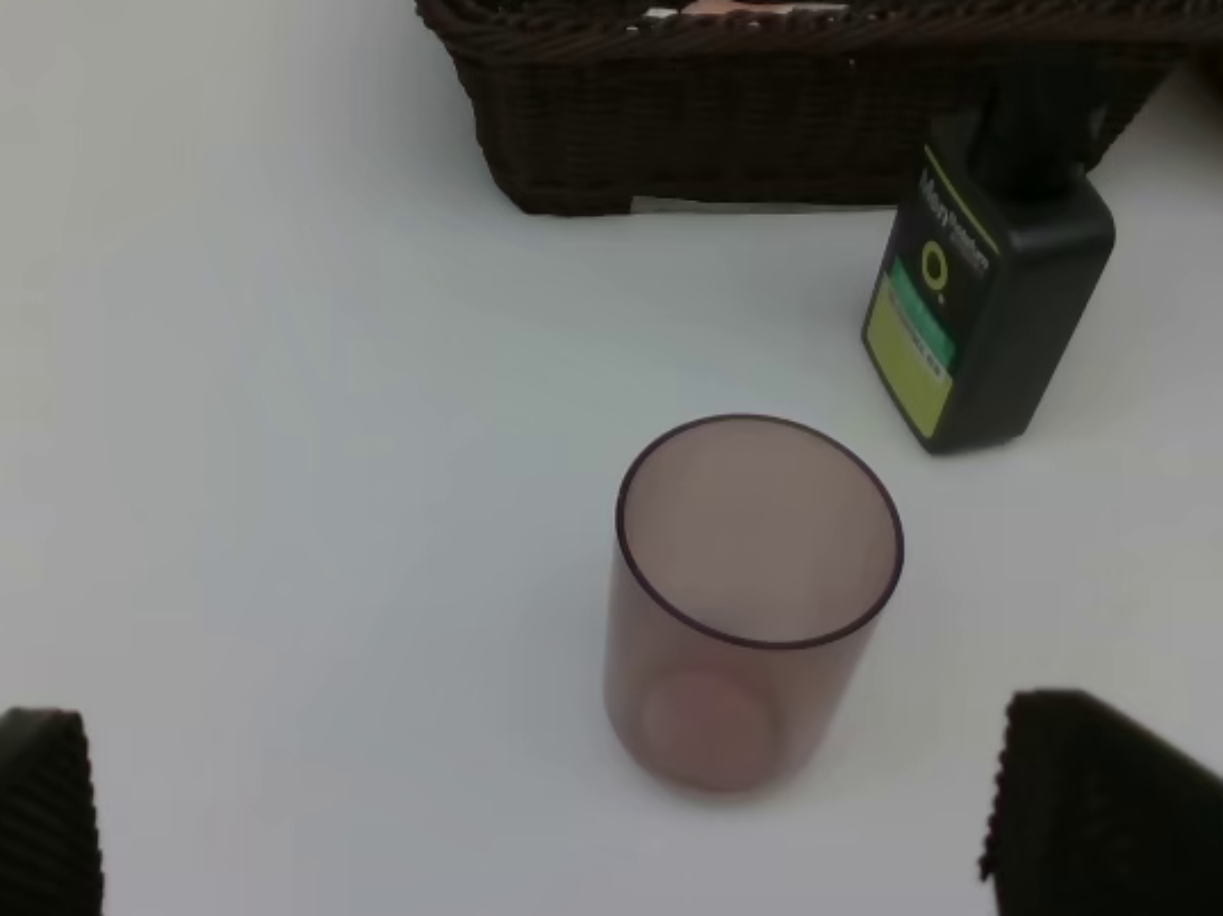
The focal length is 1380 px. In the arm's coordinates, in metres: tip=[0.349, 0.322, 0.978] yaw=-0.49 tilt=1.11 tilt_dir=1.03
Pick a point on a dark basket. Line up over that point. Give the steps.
Dark basket: pixel (540, 105)
Where the gripper would land: below the image
Gap right in the image ≈ 0.030 m
Gap up in the image ≈ 0.332 m
Image right, in the arm's axes = (cos(yaw), sin(yaw)) = (cos(-0.49), sin(-0.49)) = (0.882, -0.471)
Image up, in the arm's axes = (-sin(yaw), cos(yaw)) = (0.471, 0.882)
Move = gap right × image right + gap up × image up = 0.030 × (0.882, -0.471) + 0.332 × (0.471, 0.882) = (0.183, 0.279) m
New position = tip + move = (0.349, 0.322) + (0.183, 0.279) = (0.532, 0.601) m
Length of the move = √(0.183² + 0.279²) = 0.334 m
Already lined up (within 0.02 m)? 0.334 ≥ 0.02, so no
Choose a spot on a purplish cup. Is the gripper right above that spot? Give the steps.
Purplish cup: pixel (757, 604)
Where the gripper would land: below the image
Gap right in the image ≈ 0.091 m
Gap up in the image ≈ 0.155 m
Image right, in the arm's axes = (cos(yaw), sin(yaw)) = (cos(-0.49), sin(-0.49)) = (0.882, -0.471)
Image up, in the arm's axes = (-sin(yaw), cos(yaw)) = (0.471, 0.882)
Move = gap right × image right + gap up × image up = 0.091 × (0.882, -0.471) + 0.155 × (0.471, 0.882) = (0.153, 0.094) m
New position = tip + move = (0.349, 0.322) + (0.153, 0.094) = (0.502, 0.416) m
Length of the move = √(0.153² + 0.094²) = 0.180 m
Lined up (within 0.02 m)? 0.180 ≥ 0.02, so no
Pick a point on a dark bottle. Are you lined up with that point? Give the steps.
Dark bottle: pixel (987, 288)
Where the gripper would land: below the image
Gap right in the image ≈ 0.155 m
Gap up in the image ≈ 0.228 m
Image right, in the arm's axes = (cos(yaw), sin(yaw)) = (cos(-0.49), sin(-0.49)) = (0.882, -0.471)
Image up, in the arm's axes = (-sin(yaw), cos(yaw)) = (0.471, 0.882)
Move = gap right × image right + gap up × image up = 0.155 × (0.882, -0.471) + 0.228 × (0.471, 0.882) = (0.244, 0.128) m
New position = tip + move = (0.349, 0.322) + (0.244, 0.128) = (0.593, 0.450) m
Length of the move = √(0.244² + 0.128²) = 0.276 m
Lined up (within 0.02 m)? 0.276 ≥ 0.02, so no
